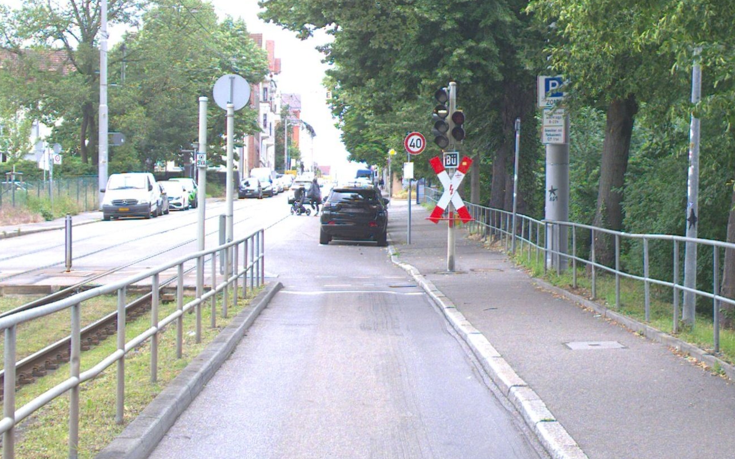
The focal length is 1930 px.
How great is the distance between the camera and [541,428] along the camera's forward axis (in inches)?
502

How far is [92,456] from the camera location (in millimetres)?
10492

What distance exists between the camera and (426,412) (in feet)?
45.3

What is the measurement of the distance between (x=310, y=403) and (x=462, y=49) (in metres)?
27.8

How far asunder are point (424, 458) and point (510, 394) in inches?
147

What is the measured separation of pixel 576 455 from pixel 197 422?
302 centimetres

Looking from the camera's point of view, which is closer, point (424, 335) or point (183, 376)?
point (183, 376)

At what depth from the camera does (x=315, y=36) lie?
149ft

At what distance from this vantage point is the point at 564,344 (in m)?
18.7

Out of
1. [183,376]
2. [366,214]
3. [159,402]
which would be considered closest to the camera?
[159,402]

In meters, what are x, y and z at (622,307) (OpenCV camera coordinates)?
(2.98, 0.91, 22.45)

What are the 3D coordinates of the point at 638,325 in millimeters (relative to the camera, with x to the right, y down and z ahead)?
(2892, 1022, 20538)

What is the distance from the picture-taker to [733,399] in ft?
45.2

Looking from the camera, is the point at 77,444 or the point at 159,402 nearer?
the point at 77,444

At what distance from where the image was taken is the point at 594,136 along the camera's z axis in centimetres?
3899

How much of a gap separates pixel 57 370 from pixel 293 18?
90.6ft

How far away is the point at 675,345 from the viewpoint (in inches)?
709

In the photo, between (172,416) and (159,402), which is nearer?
(172,416)

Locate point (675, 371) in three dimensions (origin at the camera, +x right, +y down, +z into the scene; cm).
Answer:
(253, 116, 1582)

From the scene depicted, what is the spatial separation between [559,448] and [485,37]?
3114 cm

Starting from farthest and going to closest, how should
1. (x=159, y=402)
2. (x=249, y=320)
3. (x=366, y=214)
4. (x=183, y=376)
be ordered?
(x=366, y=214) > (x=249, y=320) > (x=183, y=376) > (x=159, y=402)

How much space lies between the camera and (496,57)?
41.4m

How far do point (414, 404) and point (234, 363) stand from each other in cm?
302
